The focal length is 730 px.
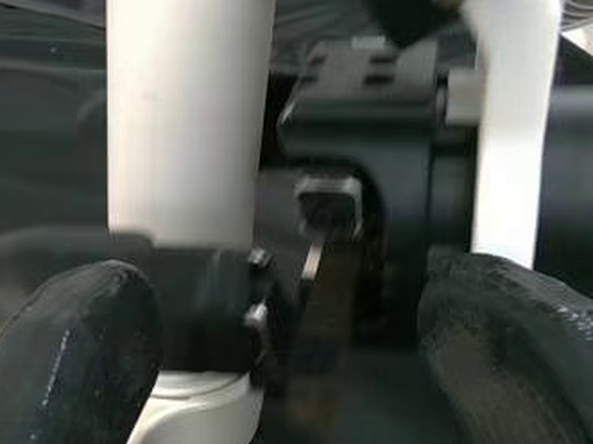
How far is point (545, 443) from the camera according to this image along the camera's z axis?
7.0cm

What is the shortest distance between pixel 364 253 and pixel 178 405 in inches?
3.28

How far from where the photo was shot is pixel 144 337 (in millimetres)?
94

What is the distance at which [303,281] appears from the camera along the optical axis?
0.439 feet

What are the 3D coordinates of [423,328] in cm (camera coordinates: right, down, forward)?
(1.8, 1.5, 10.6)

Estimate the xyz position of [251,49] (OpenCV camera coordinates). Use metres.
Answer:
(-0.010, -0.038, 0.162)

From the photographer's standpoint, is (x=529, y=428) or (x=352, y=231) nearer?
(x=529, y=428)

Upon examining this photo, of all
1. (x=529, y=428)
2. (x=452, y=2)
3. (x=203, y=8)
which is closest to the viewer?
(x=529, y=428)

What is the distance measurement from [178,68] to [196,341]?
64mm

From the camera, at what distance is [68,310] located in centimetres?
7.4

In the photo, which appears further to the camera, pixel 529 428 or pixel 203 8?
pixel 203 8

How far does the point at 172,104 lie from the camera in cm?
16.1

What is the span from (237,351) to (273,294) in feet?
0.039

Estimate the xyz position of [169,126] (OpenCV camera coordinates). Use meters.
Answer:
(-0.029, -0.021, 0.163)

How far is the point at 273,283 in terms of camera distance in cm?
13.0

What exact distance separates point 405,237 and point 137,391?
6.1cm

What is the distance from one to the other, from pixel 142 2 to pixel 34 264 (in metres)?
0.061

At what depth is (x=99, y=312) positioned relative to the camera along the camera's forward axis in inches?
3.03

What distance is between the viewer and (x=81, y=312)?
0.244 ft

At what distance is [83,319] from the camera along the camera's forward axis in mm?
73

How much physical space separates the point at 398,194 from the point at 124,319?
0.062 m

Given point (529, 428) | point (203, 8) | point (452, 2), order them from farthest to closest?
point (203, 8) > point (452, 2) > point (529, 428)
